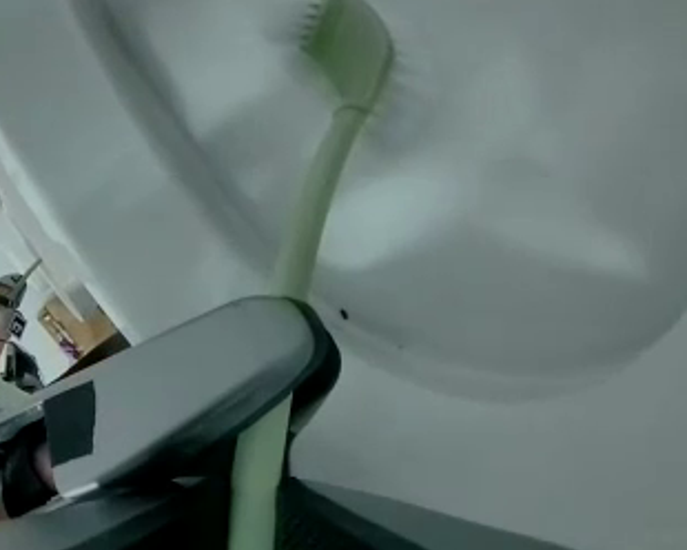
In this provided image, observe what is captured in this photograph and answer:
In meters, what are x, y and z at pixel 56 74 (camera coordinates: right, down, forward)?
(-0.159, -0.128, 0.138)

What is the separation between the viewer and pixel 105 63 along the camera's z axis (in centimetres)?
16.2

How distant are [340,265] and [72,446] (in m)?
0.210

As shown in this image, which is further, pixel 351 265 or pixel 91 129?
pixel 351 265

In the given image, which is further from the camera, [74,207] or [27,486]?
[74,207]

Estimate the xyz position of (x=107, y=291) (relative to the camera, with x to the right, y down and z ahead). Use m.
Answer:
(-0.124, 0.006, 0.148)

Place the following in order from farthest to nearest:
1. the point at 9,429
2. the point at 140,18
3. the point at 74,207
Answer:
1. the point at 140,18
2. the point at 74,207
3. the point at 9,429

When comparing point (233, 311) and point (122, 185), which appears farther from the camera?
point (122, 185)

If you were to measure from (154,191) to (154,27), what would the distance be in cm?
13.8

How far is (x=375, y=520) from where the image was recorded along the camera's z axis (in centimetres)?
7.1

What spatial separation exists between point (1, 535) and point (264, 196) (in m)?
0.232

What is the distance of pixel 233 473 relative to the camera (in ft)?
0.295

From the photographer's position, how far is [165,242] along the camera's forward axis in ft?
0.569

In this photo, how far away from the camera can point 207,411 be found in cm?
6.8

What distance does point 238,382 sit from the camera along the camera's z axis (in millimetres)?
73

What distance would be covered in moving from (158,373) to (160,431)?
15 millimetres

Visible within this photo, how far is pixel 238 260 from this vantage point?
0.202 meters

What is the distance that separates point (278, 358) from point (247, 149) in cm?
19.5

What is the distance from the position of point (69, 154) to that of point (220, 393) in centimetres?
17.2

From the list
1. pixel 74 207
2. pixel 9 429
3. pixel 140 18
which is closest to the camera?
pixel 9 429

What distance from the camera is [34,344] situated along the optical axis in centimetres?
160.5

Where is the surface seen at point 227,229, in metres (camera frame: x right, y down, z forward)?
(-0.073, -0.031, 0.205)

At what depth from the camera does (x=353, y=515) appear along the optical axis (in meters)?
0.073
